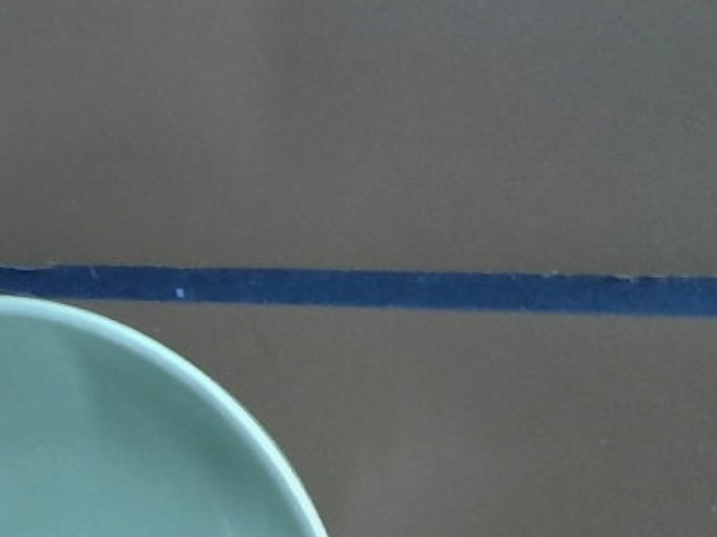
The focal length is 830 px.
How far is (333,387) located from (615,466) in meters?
0.073

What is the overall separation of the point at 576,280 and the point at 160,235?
113mm

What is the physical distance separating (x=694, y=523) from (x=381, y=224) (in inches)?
4.14

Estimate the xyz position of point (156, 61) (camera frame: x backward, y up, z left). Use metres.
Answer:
(-0.233, 0.060, 0.059)

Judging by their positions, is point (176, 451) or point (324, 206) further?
point (324, 206)

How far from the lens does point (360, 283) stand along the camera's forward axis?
0.225 metres

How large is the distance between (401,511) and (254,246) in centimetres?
8.0

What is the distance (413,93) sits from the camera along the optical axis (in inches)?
8.81

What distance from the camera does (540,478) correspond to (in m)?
0.218

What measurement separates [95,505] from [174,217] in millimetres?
80

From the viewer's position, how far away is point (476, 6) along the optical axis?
0.730 ft

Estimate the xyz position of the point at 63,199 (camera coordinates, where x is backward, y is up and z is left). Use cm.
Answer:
(-23.5, 2.0, 8.7)

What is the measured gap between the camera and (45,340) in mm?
180

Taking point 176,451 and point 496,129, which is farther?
point 496,129

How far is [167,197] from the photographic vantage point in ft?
0.760

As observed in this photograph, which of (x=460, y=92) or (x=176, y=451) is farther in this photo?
(x=460, y=92)

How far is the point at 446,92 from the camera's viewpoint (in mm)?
223

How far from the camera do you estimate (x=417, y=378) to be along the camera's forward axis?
0.222 m

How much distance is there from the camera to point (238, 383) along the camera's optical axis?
0.228 meters

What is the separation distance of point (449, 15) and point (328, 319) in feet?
0.291

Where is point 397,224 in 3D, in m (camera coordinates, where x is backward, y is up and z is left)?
(-0.224, 0.012, -0.010)
